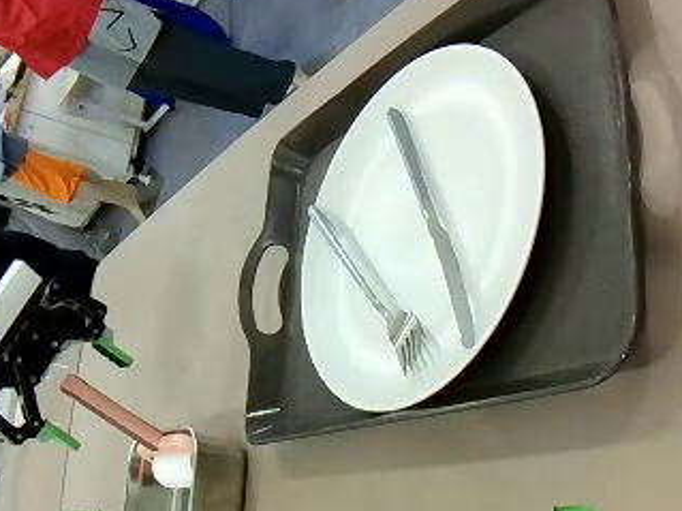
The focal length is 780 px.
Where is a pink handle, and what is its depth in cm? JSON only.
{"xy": [144, 432], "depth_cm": 70.7}
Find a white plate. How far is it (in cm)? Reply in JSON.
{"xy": [467, 105], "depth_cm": 50.4}
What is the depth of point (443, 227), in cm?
49.7
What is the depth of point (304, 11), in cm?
303.2
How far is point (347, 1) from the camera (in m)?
2.71
